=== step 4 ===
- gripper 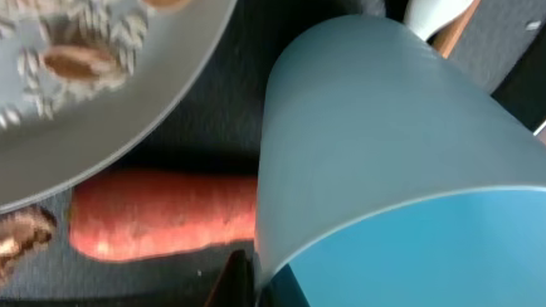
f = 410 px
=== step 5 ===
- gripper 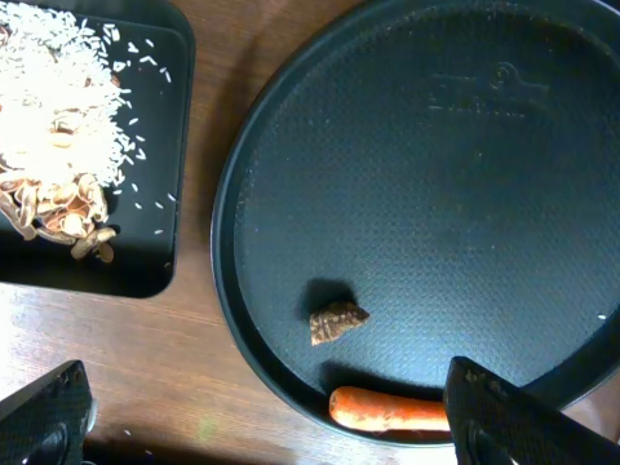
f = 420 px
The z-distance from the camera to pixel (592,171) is thirty-three centimetres.
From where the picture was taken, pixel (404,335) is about thirty-six centimetres away.
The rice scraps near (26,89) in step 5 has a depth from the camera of twenty-five centimetres.
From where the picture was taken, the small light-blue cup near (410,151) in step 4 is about seven centimetres away.
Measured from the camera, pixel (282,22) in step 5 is twenty-eight centimetres away.
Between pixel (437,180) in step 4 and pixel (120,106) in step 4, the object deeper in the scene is pixel (120,106) in step 4.
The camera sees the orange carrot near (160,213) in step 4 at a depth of fourteen centimetres.
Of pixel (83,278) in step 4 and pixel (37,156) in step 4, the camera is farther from pixel (83,278) in step 4.
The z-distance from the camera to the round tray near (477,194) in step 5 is thirty-three centimetres.
